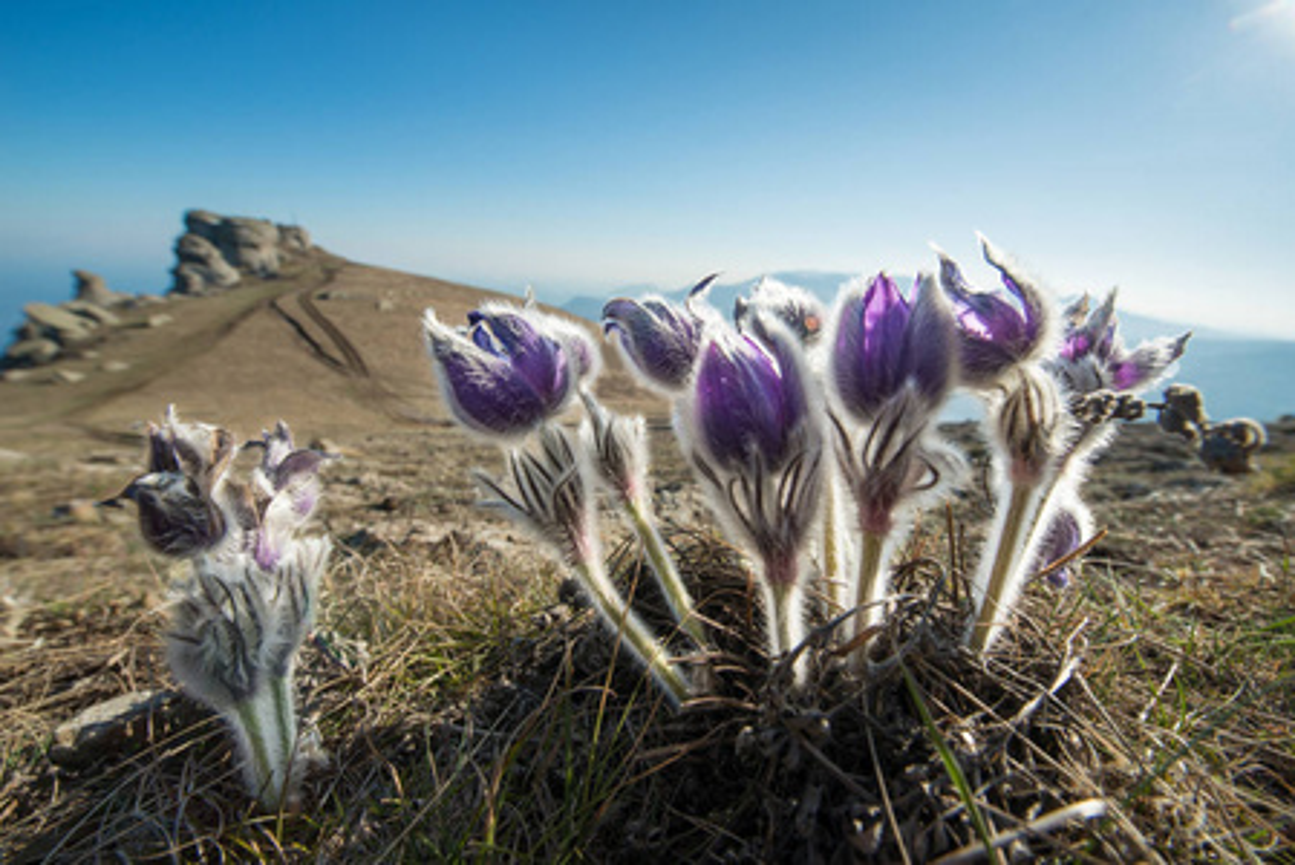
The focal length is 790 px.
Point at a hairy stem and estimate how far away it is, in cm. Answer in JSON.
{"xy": [1008, 563], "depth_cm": 21.9}
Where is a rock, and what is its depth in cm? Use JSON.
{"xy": [105, 728], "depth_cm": 26.8}
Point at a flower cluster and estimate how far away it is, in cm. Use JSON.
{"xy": [809, 436], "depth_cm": 18.6}
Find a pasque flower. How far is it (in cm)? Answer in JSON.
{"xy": [237, 583], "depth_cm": 22.4}
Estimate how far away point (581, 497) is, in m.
0.229
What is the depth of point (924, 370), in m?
0.184
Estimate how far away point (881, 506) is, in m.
0.194
